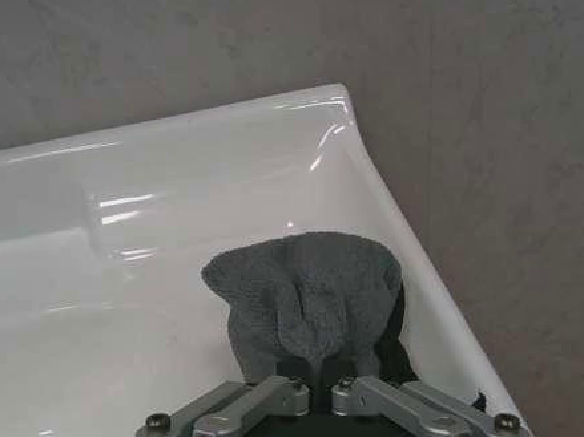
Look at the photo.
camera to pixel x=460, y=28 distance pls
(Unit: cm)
42.1 cm.

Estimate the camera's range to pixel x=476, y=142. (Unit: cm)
48.3 cm.

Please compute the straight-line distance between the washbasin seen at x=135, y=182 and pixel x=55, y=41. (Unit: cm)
11.2 cm.

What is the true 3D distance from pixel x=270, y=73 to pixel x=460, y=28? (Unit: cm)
15.5 cm.

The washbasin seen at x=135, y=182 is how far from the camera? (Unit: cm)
40.1 cm.

